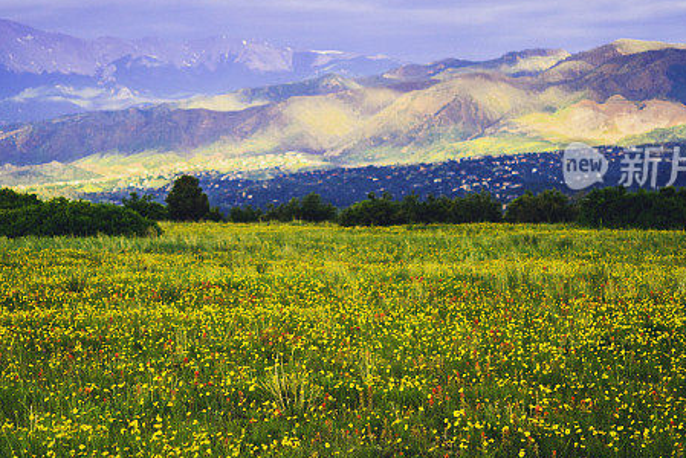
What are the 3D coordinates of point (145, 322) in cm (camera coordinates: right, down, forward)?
(-395, 186, 1260)

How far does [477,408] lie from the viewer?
342 inches

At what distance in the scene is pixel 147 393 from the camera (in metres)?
8.71

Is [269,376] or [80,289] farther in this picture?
[80,289]

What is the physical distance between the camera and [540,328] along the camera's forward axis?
1267cm

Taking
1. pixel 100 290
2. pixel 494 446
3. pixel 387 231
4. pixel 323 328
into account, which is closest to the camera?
pixel 494 446

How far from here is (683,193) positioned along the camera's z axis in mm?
47769

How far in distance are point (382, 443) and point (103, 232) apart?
28781 millimetres

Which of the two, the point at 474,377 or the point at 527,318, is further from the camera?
the point at 527,318

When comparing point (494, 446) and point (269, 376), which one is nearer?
point (494, 446)

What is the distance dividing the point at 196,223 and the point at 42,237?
26.2m

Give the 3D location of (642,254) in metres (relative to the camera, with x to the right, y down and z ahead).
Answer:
(11.72, 0.91, 26.33)

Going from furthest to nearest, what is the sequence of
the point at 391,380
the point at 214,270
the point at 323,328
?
the point at 214,270 → the point at 323,328 → the point at 391,380

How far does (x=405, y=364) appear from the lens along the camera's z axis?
1036 cm

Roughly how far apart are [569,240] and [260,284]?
2119cm

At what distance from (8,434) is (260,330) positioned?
5391 millimetres

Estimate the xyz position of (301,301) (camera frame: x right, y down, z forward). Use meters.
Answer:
(-0.99, 1.65, 14.84)

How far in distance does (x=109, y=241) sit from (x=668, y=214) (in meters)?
37.4

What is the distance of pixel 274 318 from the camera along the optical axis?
13075mm

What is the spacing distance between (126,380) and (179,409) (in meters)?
1.58

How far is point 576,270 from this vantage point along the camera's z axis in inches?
784

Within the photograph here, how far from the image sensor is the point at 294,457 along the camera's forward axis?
7096 mm

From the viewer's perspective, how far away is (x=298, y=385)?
9153 mm
